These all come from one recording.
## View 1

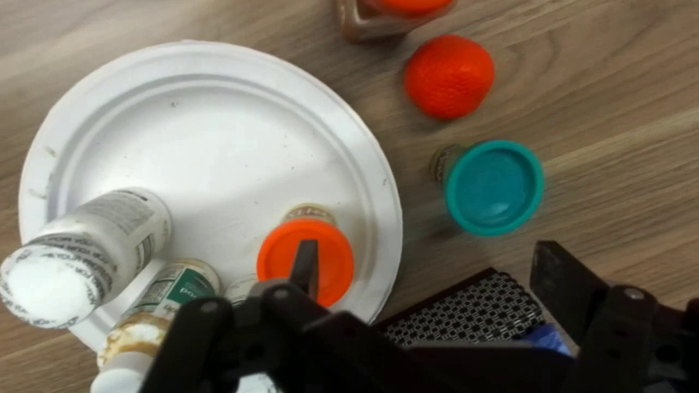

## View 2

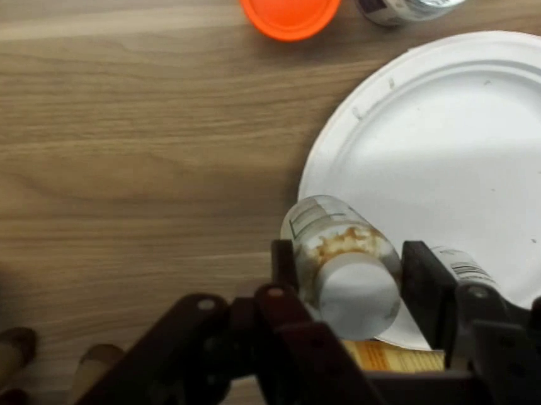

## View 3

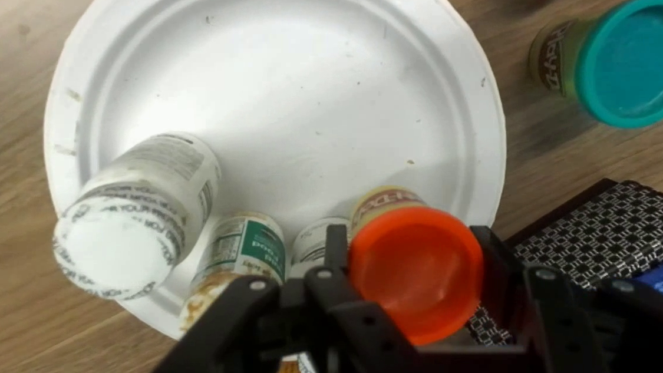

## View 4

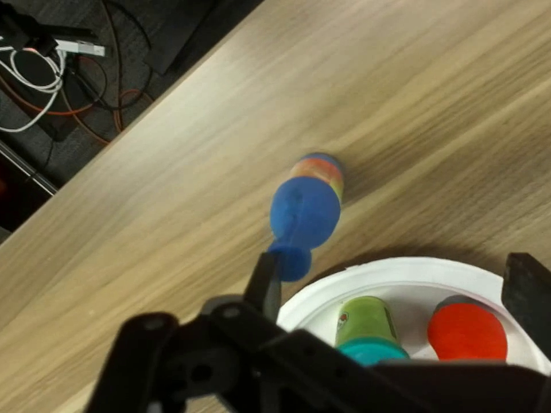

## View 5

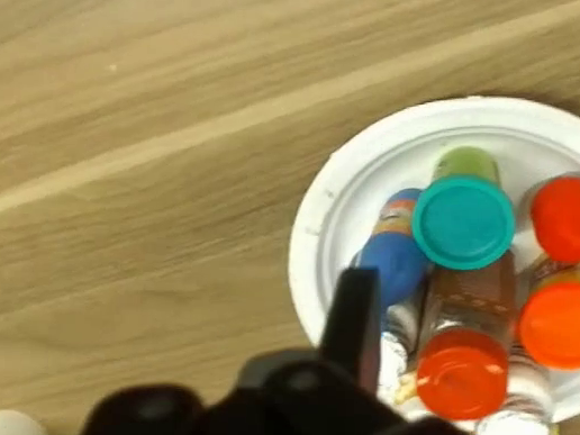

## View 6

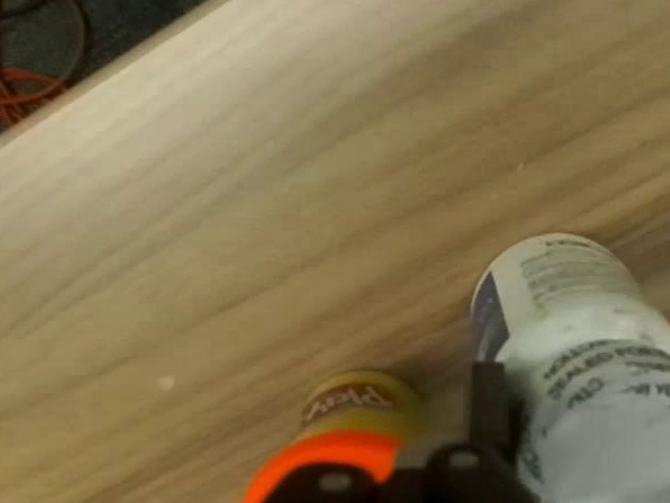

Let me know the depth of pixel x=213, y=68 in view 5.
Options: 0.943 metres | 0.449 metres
0.449 metres
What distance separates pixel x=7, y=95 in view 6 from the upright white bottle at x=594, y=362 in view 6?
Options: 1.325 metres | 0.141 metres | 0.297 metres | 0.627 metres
1.325 metres
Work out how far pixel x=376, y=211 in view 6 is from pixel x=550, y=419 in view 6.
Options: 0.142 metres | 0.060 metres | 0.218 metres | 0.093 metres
0.093 metres
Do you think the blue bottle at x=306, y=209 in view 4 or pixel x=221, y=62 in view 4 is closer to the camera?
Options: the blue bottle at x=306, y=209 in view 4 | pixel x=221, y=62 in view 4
the blue bottle at x=306, y=209 in view 4
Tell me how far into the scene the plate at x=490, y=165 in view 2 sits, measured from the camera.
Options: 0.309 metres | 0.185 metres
0.309 metres
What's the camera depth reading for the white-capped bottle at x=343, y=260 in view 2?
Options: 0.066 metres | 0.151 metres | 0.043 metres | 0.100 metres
0.151 metres
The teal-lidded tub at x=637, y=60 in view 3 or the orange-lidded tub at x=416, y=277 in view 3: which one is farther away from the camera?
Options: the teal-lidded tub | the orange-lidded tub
the teal-lidded tub
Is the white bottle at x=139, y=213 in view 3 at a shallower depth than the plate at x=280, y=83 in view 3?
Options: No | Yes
Yes
